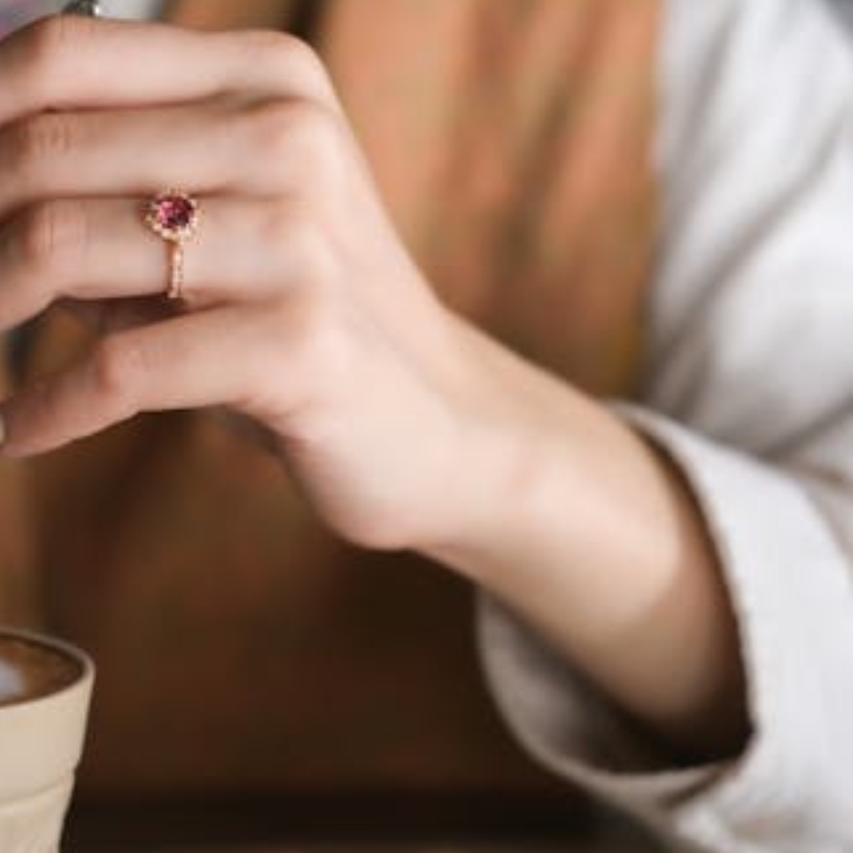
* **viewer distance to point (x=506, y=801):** 78.2 cm.
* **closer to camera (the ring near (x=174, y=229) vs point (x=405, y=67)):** The ring near (x=174, y=229).
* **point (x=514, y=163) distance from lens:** 76.1 cm.
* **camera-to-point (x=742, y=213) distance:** 72.7 cm.
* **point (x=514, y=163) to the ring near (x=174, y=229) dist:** 25.7 cm.
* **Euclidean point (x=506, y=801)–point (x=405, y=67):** 18.9 cm.
